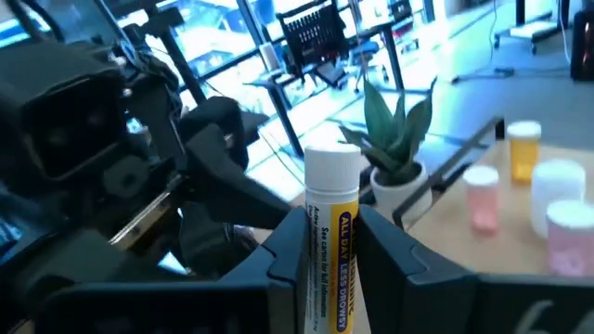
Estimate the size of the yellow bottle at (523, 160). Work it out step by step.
Real size: about 6.5 cm
Opposite edges: (523, 121), (523, 182)
Size in the image = 182 - 121 = 61 px
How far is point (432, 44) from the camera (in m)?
4.154
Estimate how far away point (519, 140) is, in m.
0.285
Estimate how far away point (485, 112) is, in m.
2.333
